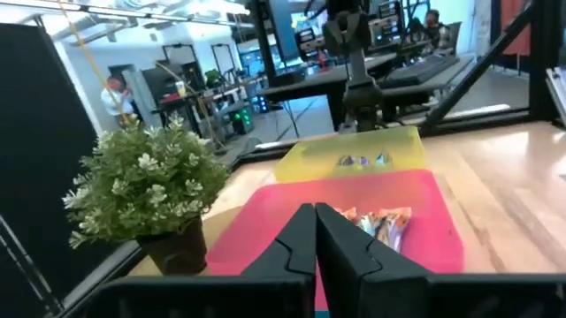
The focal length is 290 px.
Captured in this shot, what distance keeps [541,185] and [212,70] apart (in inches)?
186.88

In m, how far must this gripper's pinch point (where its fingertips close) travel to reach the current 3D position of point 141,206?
0.280

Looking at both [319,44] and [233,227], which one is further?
[319,44]

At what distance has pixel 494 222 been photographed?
1.173 feet

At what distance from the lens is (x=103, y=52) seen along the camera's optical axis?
12.698 feet

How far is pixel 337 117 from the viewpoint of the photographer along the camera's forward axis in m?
1.161

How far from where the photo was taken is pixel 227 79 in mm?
4720

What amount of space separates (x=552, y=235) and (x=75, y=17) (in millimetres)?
4871

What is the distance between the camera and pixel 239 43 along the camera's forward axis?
181.63 inches

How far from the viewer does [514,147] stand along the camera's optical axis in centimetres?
52.7

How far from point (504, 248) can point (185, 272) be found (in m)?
0.393

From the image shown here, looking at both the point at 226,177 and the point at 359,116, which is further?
the point at 359,116

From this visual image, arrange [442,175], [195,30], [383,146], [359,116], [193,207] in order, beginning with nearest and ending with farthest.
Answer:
[193,207] < [442,175] < [383,146] < [359,116] < [195,30]

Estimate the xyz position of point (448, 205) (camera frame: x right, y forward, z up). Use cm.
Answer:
(23.7, 41.3, -6.3)

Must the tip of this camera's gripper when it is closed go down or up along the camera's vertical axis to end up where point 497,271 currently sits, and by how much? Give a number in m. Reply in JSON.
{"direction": "down", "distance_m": 0.093}

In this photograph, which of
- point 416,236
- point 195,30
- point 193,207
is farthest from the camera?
point 195,30

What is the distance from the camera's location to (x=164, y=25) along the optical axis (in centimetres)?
426.5

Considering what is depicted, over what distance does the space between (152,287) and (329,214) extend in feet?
0.218

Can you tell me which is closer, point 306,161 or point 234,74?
point 306,161

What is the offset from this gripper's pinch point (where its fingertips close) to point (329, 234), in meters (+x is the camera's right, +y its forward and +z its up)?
(0.002, -0.029, -0.001)

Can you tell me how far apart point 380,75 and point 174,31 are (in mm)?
4168

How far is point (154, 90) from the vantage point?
159.13 inches

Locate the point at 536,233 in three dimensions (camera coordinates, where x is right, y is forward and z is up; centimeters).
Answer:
(28.6, 32.2, -8.1)

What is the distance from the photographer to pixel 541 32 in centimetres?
56.1

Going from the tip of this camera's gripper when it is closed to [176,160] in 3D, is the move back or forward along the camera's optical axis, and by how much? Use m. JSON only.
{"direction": "forward", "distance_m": 0.226}

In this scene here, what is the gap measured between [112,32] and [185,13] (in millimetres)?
1133

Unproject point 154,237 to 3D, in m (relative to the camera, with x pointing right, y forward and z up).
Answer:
(-0.166, 0.360, -0.095)
